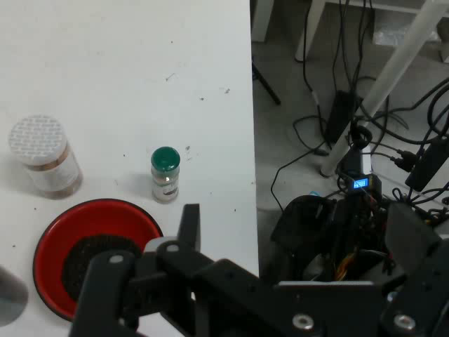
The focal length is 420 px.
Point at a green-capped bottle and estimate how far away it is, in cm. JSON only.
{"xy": [166, 175], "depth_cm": 54.3}
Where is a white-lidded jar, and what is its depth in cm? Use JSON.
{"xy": [44, 156], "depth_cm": 50.3}
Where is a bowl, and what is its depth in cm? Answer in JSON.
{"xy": [52, 236], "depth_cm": 52.3}
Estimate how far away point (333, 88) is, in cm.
143.4
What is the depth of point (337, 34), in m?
1.554
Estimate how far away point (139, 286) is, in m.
0.126
